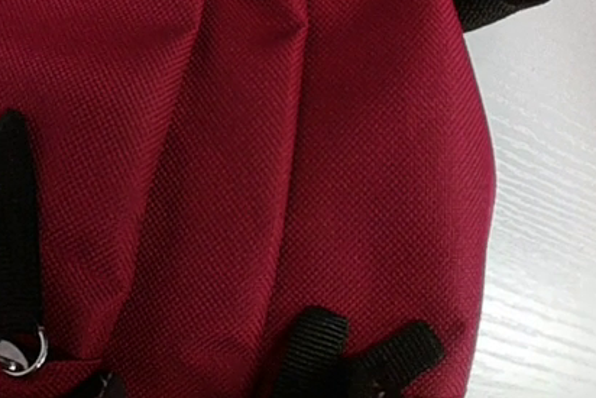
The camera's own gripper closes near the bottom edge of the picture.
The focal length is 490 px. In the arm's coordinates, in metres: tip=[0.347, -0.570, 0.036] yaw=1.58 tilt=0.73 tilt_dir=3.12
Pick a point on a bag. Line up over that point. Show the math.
Bag: at (145, 170)
Where the gripper would land: (245, 389)
Offset right in the image ≈ -0.020 m
Offset up in the image ≈ 0.045 m
Image right, in the arm's axes = (cos(yaw), sin(yaw)) = (cos(1.58), sin(1.58)) = (-0.009, 1.000)
Image up, in the arm's axes = (-sin(yaw), cos(yaw)) = (-1.000, -0.009)
Move = offset right · image right + offset up · image up = -0.020 · (-0.009, 1.000) + 0.045 · (-1.000, -0.009) = (-0.045, -0.020) m
New position = tip + move = (0.347, -0.570) + (-0.045, -0.020) = (0.302, -0.590) m
Distance to move = √((-0.045)² + (-0.020)²) = 0.049 m
Lined up before the move (within 0.02 m)? 0.049 ≥ 0.02, so no
